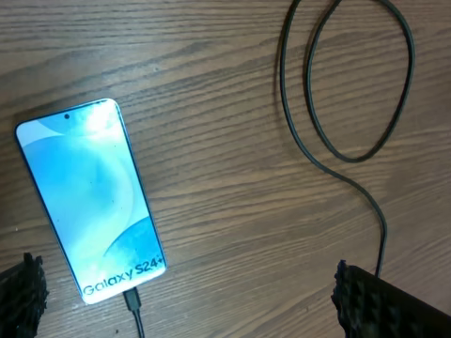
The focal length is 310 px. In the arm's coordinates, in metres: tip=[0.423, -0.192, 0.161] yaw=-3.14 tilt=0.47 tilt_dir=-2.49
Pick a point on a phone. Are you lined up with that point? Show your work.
Phone: at (73, 141)
Where the gripper would land: (115, 177)
Offset right in the picture: about -0.029 m
Offset up in the picture: about 0.029 m
Picture right, in the arm's axes = (cos(yaw), sin(yaw)) = (cos(-3.14), sin(-3.14)) = (-1.000, -0.002)
Picture up, in the arm's axes = (-sin(yaw), cos(yaw)) = (0.002, -1.000)
Move = offset right * picture right + offset up * picture up = -0.029 * (-1.000, -0.002) + 0.029 * (0.002, -1.000) = (0.029, -0.029) m
New position = tip + move = (0.423, -0.192) + (0.029, -0.029) = (0.452, -0.221) m
Distance to move = sqrt(0.029^2 + (-0.029)^2) = 0.041 m
Lined up (within 0.02 m)? 0.041 >= 0.02, so no
